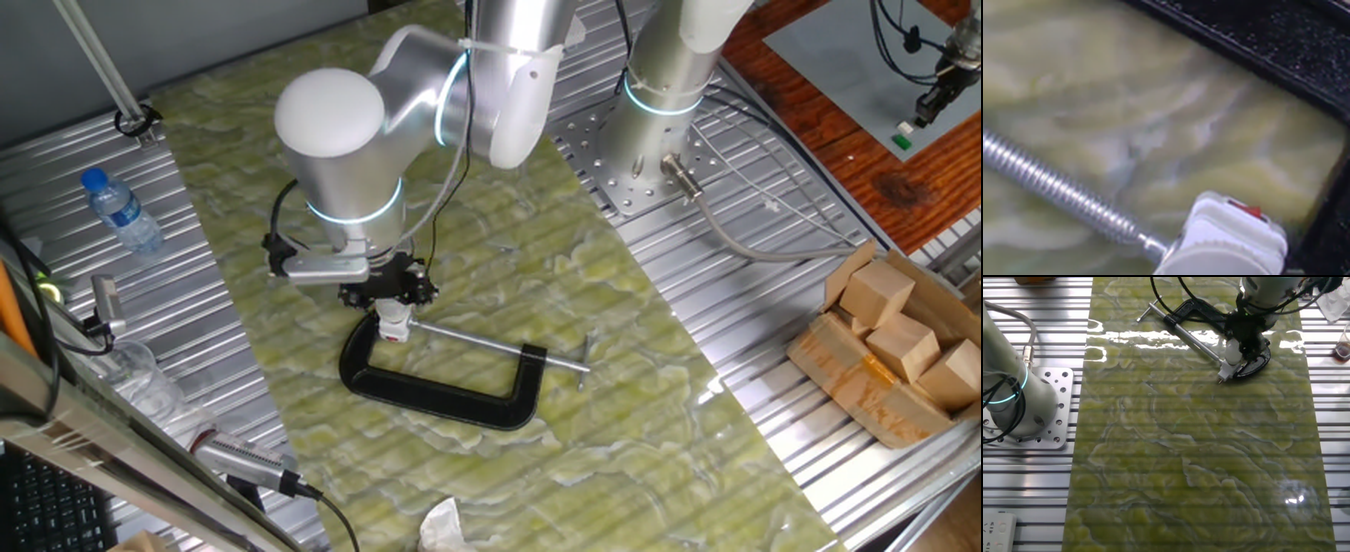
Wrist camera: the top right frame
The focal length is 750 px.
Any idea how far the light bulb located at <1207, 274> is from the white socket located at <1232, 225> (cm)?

Looks like 7.0 cm.

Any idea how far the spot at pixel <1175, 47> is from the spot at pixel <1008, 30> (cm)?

Looks like 7.2 cm.

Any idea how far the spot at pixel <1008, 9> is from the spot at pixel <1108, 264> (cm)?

Looks like 11.9 cm.

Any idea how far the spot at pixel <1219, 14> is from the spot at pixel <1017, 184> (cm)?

Looks like 11.5 cm.

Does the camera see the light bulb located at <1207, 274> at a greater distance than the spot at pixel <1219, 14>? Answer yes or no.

No

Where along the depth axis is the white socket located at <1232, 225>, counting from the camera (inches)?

I'd say 11.9 in.

